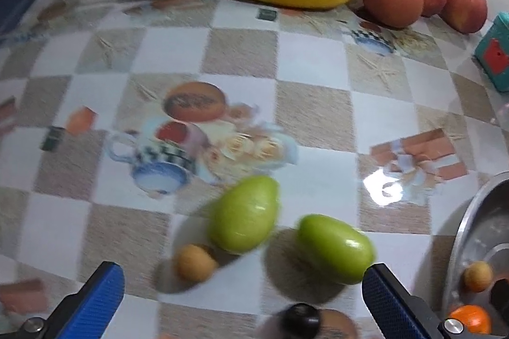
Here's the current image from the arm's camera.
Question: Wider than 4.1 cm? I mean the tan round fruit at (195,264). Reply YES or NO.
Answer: NO

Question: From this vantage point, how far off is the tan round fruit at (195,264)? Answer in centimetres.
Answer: 16.3 cm

